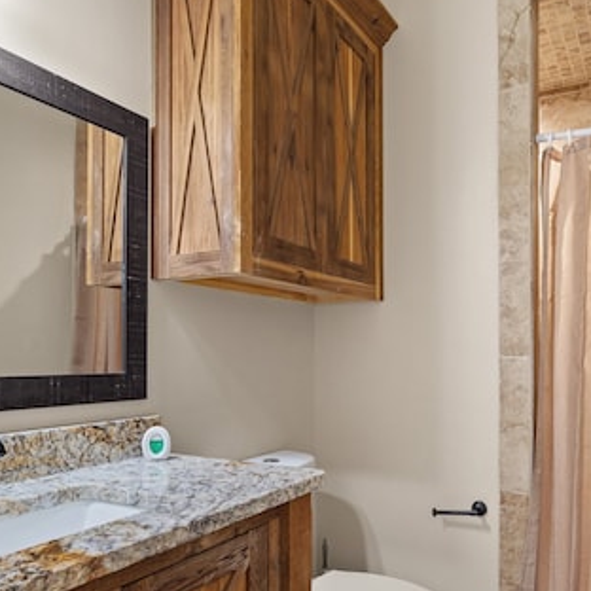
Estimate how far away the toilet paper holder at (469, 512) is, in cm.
197.3
